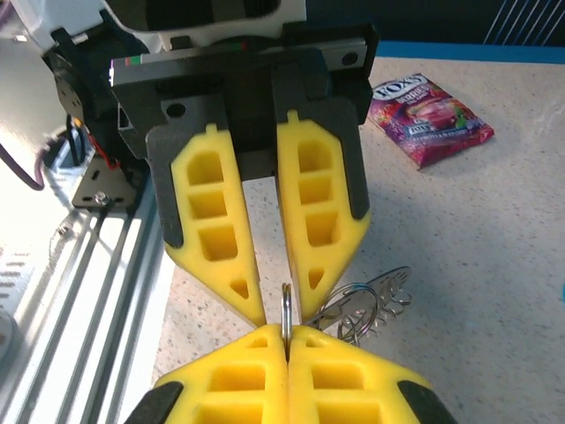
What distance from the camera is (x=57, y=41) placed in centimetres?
28.8

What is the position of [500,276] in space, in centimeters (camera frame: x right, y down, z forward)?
(22.1, 6.1, 34.8)

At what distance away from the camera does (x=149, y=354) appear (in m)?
0.296

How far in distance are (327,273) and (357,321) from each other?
0.738ft

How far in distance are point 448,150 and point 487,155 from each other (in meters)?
0.060

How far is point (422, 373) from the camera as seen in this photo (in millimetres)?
291

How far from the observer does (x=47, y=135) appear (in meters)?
0.449

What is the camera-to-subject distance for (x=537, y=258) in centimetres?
36.1

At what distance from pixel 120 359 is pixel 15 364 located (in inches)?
3.29

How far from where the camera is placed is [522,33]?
0.623m

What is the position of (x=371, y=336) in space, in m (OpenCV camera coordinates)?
(0.078, 0.108, 0.308)

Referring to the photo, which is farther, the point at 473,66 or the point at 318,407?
the point at 473,66

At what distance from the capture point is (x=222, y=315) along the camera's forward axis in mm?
316

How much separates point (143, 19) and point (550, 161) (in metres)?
0.529

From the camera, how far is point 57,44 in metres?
0.291

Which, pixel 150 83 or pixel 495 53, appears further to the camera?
pixel 495 53
